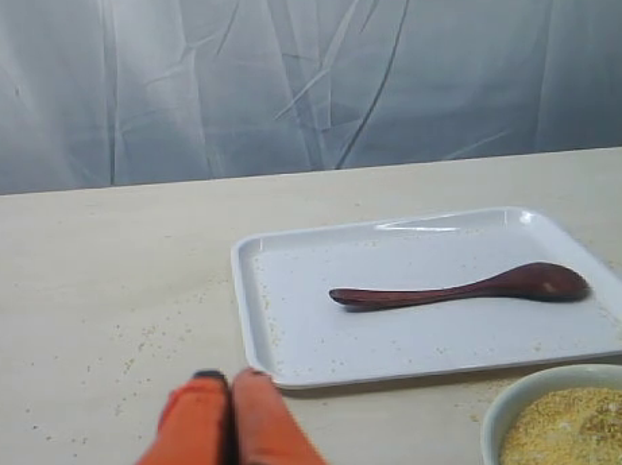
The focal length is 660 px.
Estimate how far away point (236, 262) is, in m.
0.555
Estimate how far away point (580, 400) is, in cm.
35.3
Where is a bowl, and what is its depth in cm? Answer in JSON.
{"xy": [493, 449], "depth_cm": 32.1}
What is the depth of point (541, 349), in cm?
43.3
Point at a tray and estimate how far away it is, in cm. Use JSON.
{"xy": [284, 340], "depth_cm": 46.7}
